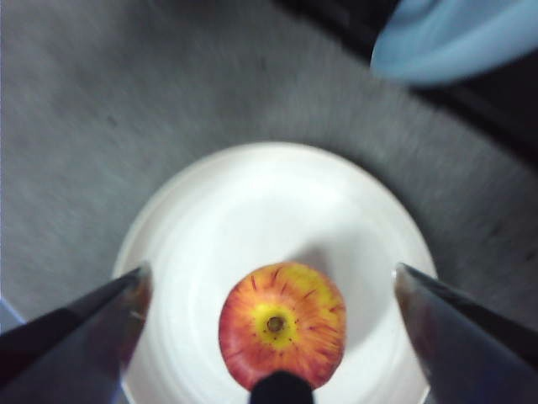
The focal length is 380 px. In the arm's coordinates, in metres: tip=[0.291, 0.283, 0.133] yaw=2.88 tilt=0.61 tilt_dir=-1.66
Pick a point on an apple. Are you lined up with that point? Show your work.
Apple: at (282, 335)
Going straight down, the gripper lands at: (288, 279)
Gap right in the image ≈ -0.002 m
Gap up in the image ≈ -0.026 m
Image right, in the arm's axes = (cos(yaw), sin(yaw)) = (cos(2.88), sin(2.88)) = (-0.966, 0.259)
Image up, in the arm's axes = (-sin(yaw), cos(yaw)) = (-0.259, -0.966)
Move = gap right × image right + gap up × image up = -0.002 × (-0.966, 0.259) + (-0.026) × (-0.259, -0.966) = (0.009, 0.025) m
Goal = tip + move = (0.291, 0.283) + (0.009, 0.025) = (0.300, 0.308) m
Distance to move = √(0.009² + 0.025²) = 0.027 m
Lined up (within 0.02 m)? 0.027 ≥ 0.02, so no
